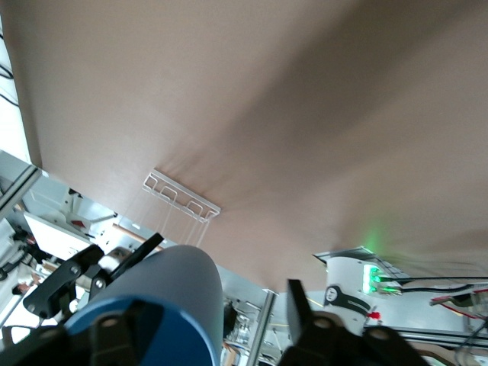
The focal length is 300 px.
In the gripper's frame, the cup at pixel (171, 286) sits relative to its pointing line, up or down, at 1.0 cm up.
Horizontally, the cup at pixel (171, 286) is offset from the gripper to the left.
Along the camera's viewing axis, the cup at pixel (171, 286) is 14.8 cm out.
